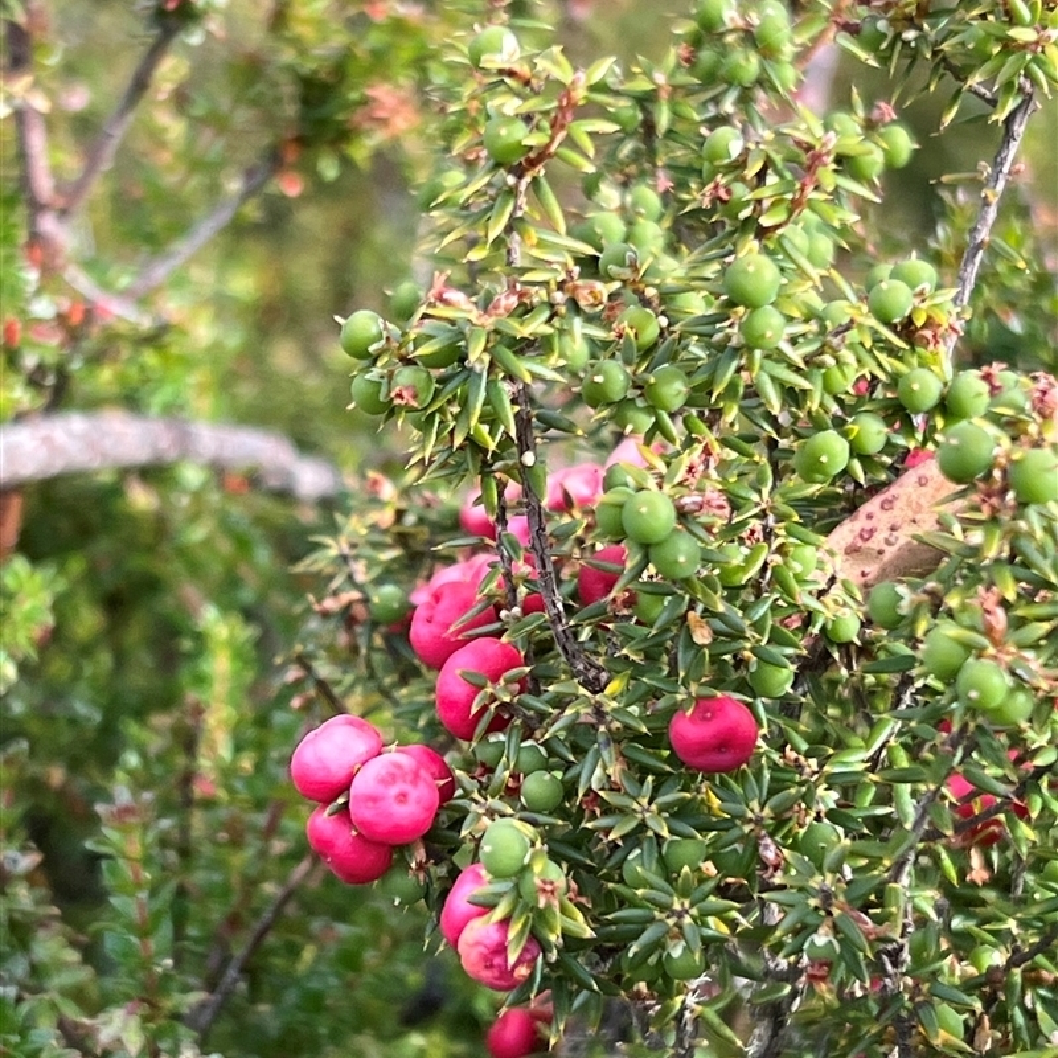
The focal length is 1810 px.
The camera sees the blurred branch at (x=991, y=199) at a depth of 18.9 cm.
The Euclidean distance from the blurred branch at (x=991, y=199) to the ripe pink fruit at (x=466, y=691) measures 7.5 cm.
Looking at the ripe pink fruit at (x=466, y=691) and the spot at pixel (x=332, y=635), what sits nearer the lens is the ripe pink fruit at (x=466, y=691).
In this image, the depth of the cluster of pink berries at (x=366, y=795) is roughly 17.3 cm.
